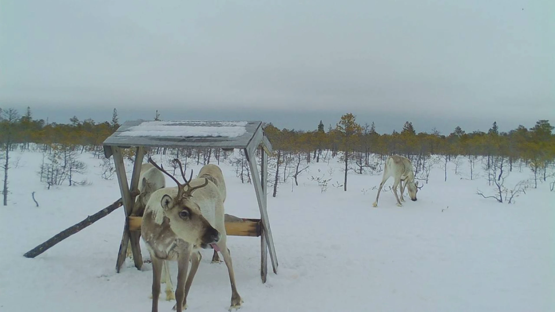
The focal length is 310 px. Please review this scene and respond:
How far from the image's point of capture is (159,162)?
24.3 meters

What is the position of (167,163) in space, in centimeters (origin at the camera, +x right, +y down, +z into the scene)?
(-972, 68, 2739)

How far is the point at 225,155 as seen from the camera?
2928 centimetres

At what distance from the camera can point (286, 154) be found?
23.5 meters

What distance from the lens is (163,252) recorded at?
13.5 feet

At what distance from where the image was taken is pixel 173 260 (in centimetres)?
414

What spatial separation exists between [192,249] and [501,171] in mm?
20282

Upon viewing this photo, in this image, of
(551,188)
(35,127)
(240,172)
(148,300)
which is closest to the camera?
(148,300)

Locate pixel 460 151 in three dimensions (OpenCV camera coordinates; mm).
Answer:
(25475, -665, 43062)

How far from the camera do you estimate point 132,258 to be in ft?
21.1

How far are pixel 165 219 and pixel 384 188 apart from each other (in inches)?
688

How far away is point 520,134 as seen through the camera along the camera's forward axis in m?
37.5

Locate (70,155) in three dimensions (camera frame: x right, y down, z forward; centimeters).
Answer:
(-1247, -3, 1861)

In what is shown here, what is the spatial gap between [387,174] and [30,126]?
4426cm

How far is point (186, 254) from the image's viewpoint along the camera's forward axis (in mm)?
4203

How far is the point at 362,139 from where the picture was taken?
4181 cm

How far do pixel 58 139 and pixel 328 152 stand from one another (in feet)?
123

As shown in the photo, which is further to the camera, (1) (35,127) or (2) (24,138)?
(1) (35,127)

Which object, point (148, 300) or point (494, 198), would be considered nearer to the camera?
point (148, 300)

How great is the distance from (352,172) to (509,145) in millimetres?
16924

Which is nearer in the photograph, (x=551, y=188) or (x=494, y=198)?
(x=494, y=198)

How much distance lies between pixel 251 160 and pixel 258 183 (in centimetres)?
76

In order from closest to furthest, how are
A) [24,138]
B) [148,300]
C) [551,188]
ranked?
1. [148,300]
2. [551,188]
3. [24,138]
